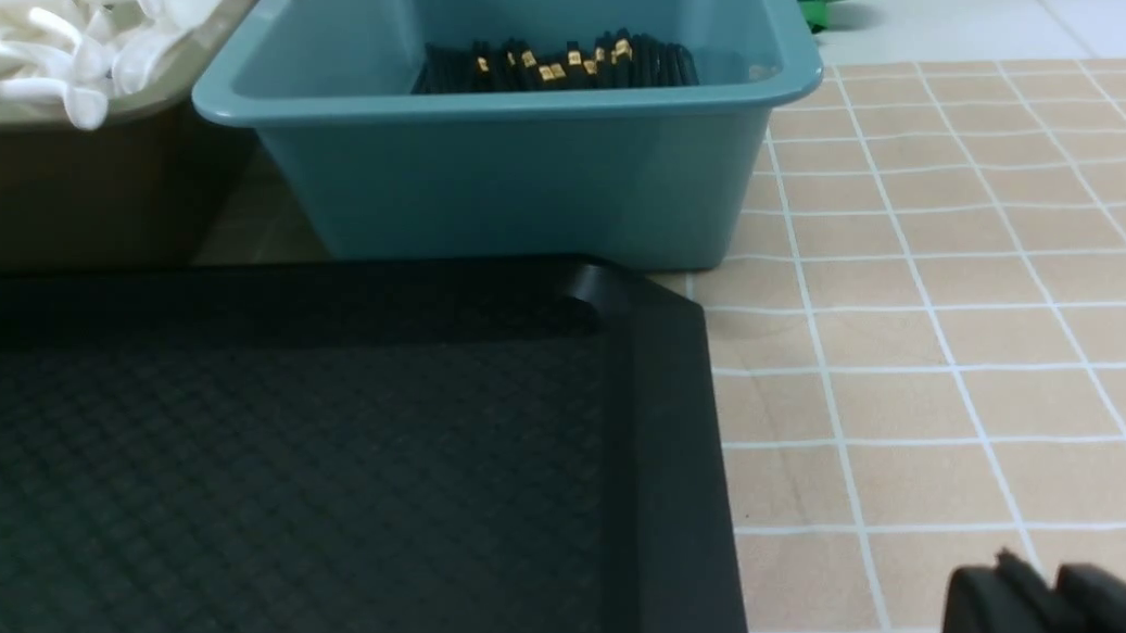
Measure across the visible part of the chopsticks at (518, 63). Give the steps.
Real size ≈ 16.0 cm
Edges: (421, 67), (693, 56)
Size in the image = √((693 − 421)² + (67 − 56)²) = 272 px
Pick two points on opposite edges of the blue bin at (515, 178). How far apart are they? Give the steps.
Real size ≈ 19.2 cm
Edges: (215, 121), (767, 121)
Size in the image = 767 − 215 = 552 px
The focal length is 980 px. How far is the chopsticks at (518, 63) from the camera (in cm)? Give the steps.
Depth = focal length × real size / size in the image = 980 × 16.0 / 272 = 57.6 cm
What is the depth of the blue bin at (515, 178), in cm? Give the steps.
Depth = focal length × real size / size in the image = 980 × 19.2 / 552 = 34.1 cm
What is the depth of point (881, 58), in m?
0.600
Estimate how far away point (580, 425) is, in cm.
34.1
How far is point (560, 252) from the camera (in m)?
0.407
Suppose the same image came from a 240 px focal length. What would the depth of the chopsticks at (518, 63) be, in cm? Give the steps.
Depth = focal length × real size / size in the image = 240 × 16.0 / 272 = 14.1 cm
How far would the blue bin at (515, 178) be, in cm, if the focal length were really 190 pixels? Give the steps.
Depth = focal length × real size / size in the image = 190 × 19.2 / 552 = 6.6 cm
